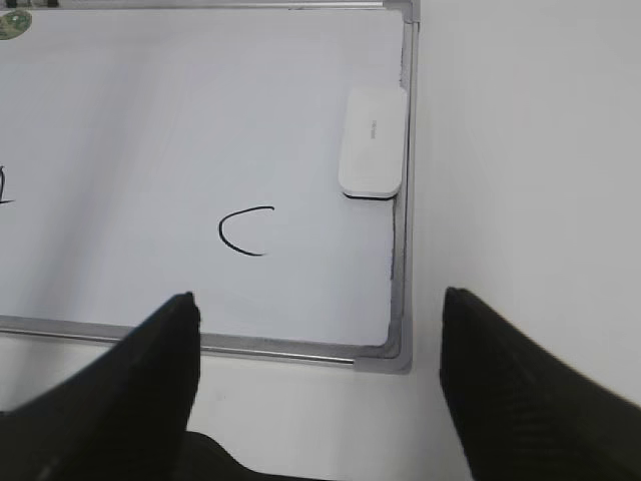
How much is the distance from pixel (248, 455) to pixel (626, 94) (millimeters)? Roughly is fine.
Somewhere around 500 millimetres.

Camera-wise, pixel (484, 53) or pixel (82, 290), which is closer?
Looks like pixel (82, 290).

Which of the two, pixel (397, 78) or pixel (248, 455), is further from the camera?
Pixel (397, 78) is deeper.

